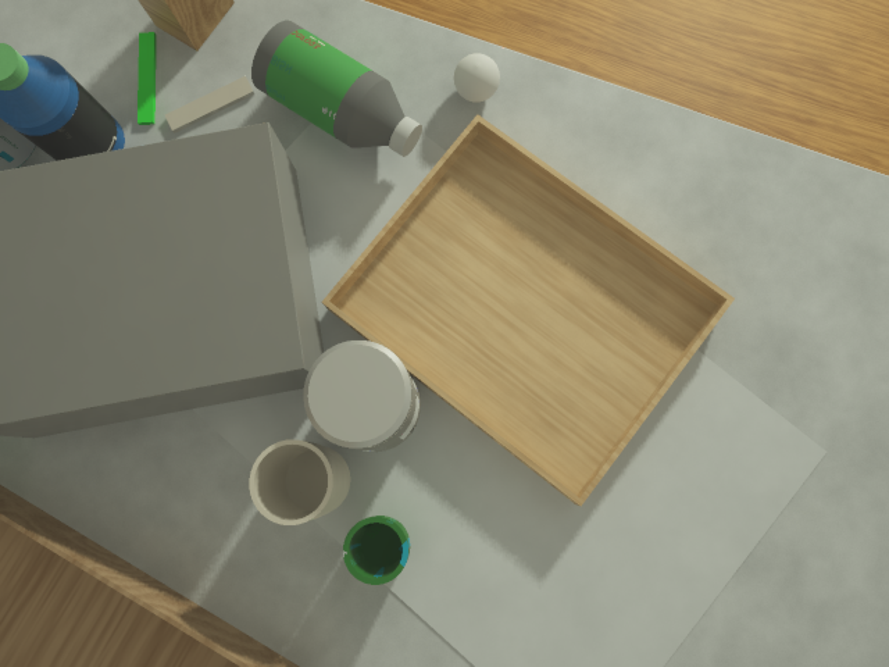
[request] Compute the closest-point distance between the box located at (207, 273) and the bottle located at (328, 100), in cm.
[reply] Approx. 3.6 centimeters.
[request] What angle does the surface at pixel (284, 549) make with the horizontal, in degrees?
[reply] Approx. 0 deg.
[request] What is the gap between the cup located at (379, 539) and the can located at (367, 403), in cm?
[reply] Approx. 4.8 centimeters.
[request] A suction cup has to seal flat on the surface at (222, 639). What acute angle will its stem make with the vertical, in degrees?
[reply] Approx. 90 deg.
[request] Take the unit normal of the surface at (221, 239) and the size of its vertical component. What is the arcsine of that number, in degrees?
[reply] Approx. 90 deg.
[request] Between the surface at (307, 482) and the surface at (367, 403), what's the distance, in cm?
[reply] Approx. 13.5 centimeters.
